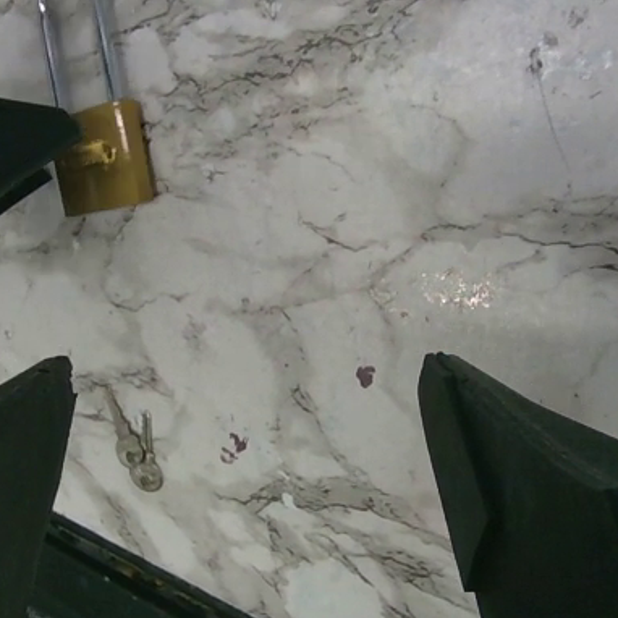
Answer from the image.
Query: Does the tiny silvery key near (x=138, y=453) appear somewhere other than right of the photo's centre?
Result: yes
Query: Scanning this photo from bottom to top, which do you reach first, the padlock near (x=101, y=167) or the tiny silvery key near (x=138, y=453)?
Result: the tiny silvery key
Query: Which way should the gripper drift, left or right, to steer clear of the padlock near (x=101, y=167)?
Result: right
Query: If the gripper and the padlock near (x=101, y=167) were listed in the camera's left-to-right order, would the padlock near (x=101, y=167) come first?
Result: yes
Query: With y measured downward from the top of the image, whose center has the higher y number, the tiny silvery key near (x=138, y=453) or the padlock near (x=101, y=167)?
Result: the tiny silvery key
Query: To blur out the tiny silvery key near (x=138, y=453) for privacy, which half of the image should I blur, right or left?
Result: left
